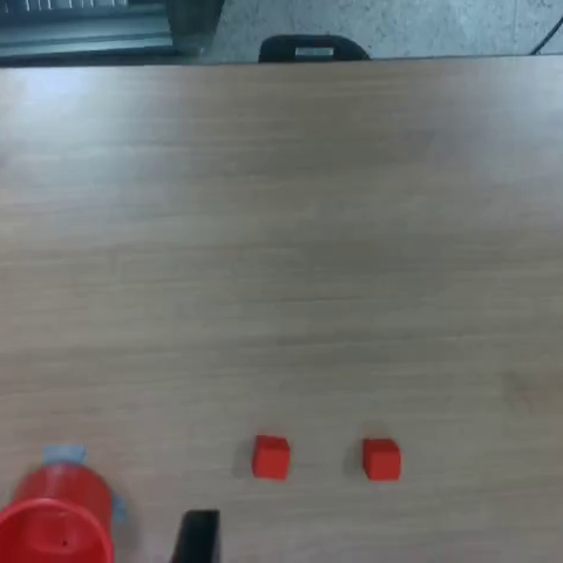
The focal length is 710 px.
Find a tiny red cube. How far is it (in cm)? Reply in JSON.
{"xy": [271, 458], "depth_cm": 57.3}
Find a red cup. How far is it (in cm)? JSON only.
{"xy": [55, 521], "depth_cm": 58.2}
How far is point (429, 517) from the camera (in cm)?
63.0
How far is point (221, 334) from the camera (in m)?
0.572
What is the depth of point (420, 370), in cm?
59.9
